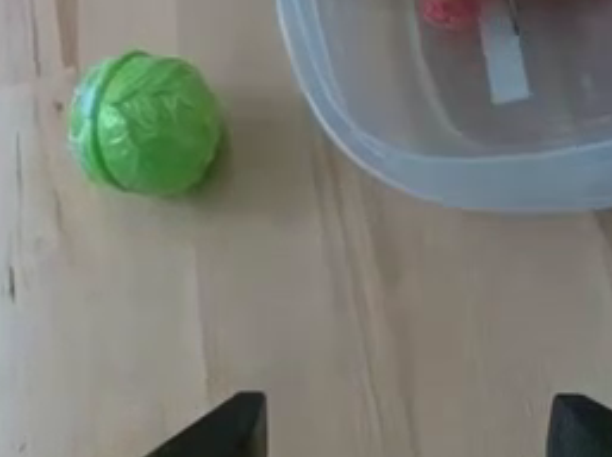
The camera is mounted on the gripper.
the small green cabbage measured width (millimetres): 52
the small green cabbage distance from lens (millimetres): 250
